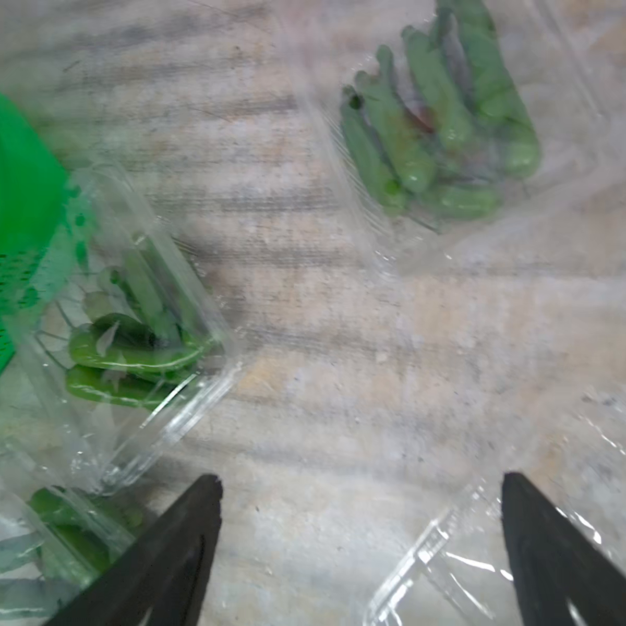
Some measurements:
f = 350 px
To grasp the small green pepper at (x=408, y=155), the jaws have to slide right.
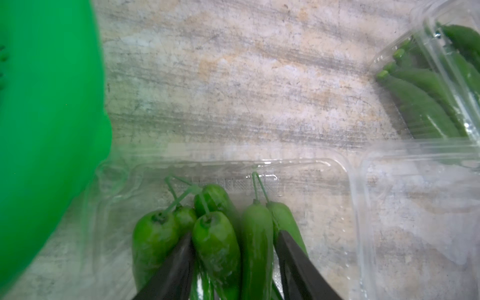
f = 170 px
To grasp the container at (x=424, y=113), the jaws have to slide right.
